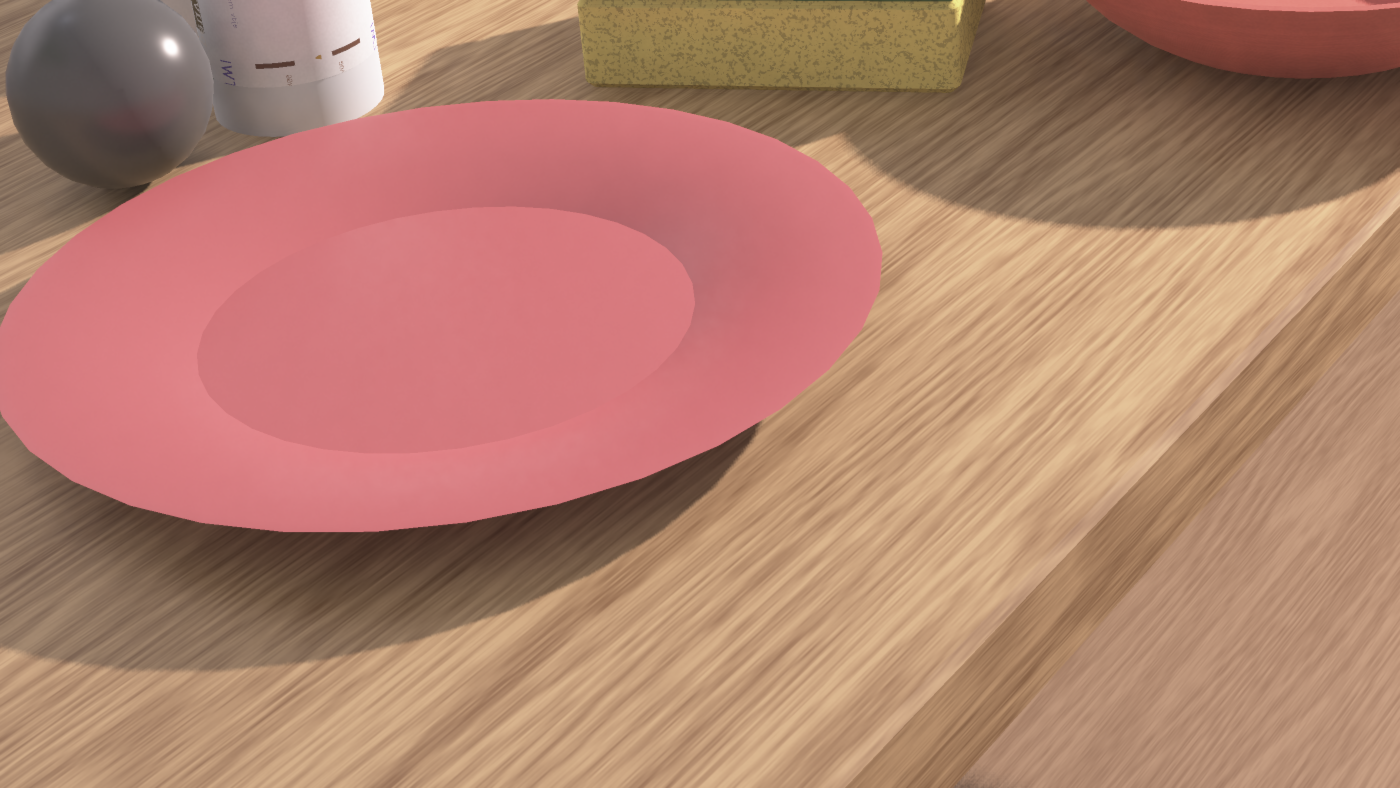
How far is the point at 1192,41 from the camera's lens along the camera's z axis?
567 mm

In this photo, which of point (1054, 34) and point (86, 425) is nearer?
point (86, 425)

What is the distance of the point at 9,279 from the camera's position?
54.8cm

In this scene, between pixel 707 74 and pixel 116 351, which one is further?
pixel 707 74

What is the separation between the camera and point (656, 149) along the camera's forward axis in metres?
0.56

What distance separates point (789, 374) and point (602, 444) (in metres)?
0.04

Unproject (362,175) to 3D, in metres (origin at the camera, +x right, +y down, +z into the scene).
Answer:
(-0.087, -0.056, 0.561)

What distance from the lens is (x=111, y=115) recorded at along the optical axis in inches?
21.94

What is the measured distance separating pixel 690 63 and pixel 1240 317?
193 mm

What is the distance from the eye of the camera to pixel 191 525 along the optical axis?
0.45m

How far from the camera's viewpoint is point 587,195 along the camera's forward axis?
0.55 metres

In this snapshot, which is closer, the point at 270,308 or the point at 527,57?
the point at 270,308

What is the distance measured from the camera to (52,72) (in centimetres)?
55.6

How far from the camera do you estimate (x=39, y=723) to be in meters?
0.39

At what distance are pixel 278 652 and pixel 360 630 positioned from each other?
0.02 metres

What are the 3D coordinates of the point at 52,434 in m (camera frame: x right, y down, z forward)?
(-0.135, 0.008, 0.454)

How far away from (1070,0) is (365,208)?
0.760 ft
